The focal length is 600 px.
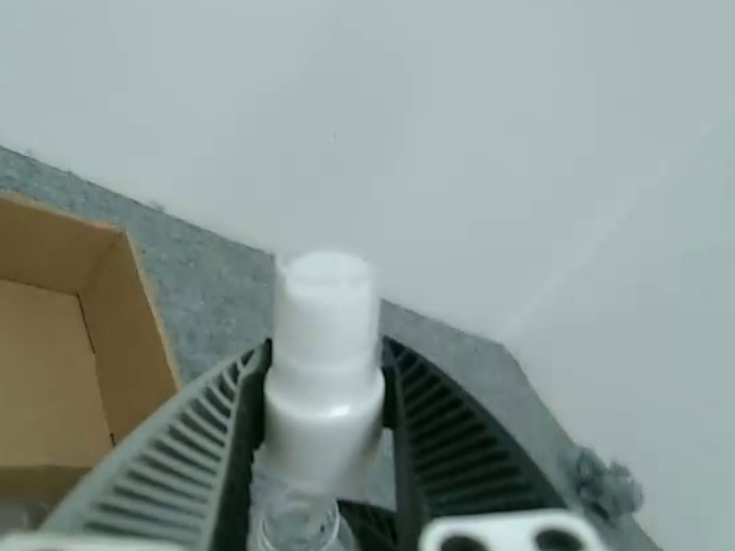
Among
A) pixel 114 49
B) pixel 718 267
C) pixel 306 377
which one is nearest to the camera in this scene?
pixel 306 377

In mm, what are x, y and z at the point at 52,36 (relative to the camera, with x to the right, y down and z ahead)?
(-245, -186, 462)

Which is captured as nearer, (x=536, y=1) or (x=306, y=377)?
(x=306, y=377)

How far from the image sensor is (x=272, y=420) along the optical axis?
0.376 feet

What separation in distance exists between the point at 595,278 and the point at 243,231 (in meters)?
0.49

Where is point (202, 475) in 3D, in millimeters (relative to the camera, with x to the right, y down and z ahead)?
(-24, 29, 88)

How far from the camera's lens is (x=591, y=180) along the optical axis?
77.1cm

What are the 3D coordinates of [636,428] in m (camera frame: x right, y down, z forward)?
(0.331, 0.189, 0.742)

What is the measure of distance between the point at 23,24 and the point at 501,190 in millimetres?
518

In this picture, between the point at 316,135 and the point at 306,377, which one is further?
the point at 316,135

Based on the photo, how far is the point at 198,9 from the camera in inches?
18.97

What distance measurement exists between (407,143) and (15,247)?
39.7cm

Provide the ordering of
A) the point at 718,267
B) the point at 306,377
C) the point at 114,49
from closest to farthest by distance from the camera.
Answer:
the point at 306,377 → the point at 114,49 → the point at 718,267

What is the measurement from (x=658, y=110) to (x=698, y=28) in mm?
99

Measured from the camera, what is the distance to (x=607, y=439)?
0.77 meters

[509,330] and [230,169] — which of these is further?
[509,330]

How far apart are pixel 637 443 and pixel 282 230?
1.647ft

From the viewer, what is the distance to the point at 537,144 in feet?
2.30

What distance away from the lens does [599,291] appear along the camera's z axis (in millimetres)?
827

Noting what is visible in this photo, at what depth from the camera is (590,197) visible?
2.595 ft

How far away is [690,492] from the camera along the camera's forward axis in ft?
2.23

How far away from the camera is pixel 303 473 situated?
11.9 cm

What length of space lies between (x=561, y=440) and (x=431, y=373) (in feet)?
2.44
